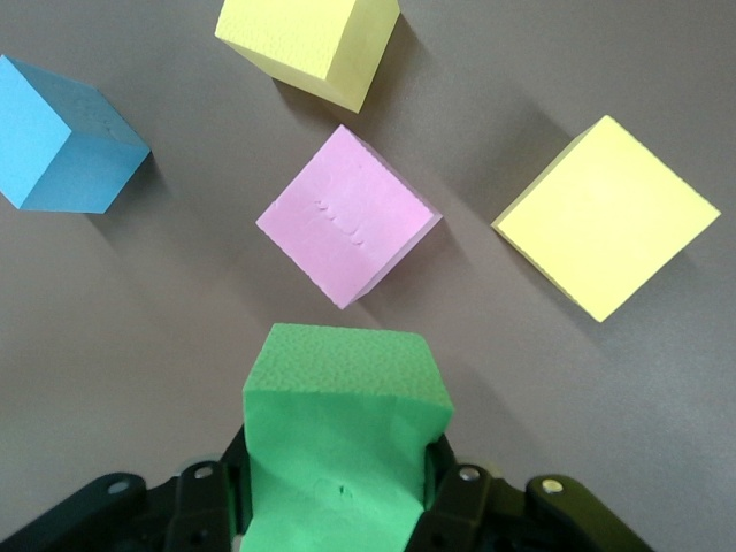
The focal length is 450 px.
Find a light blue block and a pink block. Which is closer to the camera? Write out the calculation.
Light blue block: pixel (63, 138), depth ≈ 23.6 cm
Pink block: pixel (349, 216), depth ≈ 20.7 cm
Depths: 20.7 < 23.6
Closer to the camera: pink block
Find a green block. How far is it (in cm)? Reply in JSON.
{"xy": [345, 437], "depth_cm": 12.7}
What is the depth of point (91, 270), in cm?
31.3
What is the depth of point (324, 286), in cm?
21.3
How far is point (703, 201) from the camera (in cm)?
17.4
